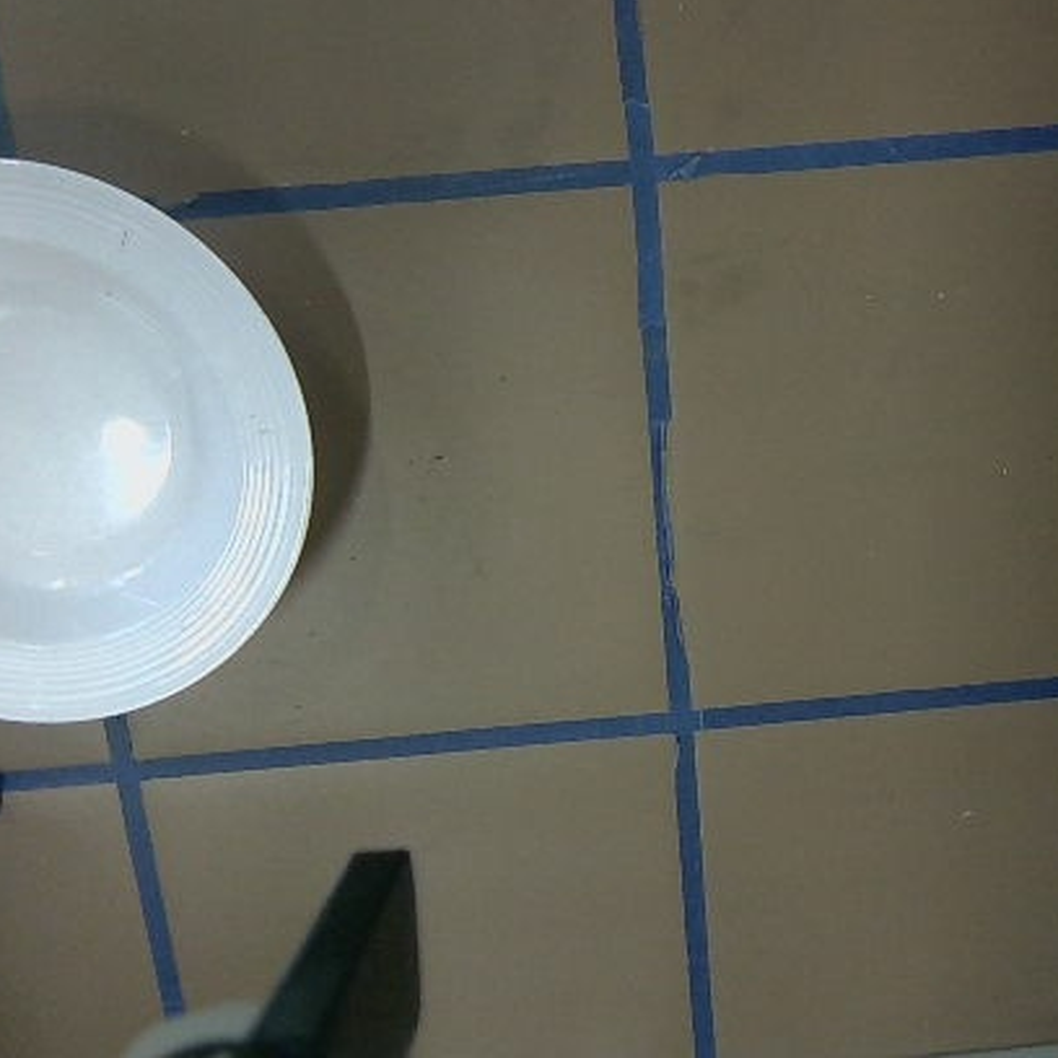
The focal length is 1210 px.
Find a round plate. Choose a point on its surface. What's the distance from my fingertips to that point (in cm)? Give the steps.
Where the fingertips would meet: at (773, 869), depth ≈ 16.0 cm
Round plate: at (60, 478), depth ≈ 48.7 cm
Ahead = object depth − fingertip depth = 48.7 − 16.0 = 32.7 cm
Right of the fingertips ≈ -26.4 cm
Down from the fingertips ≈ -4.0 cm
Total distance = √(ahead² + right² + down²) = √(32.7² + (-26.4)² + (-4.0)²) = 42.2 cm
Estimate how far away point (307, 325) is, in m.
0.486
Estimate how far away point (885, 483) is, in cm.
51.2
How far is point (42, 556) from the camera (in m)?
0.492
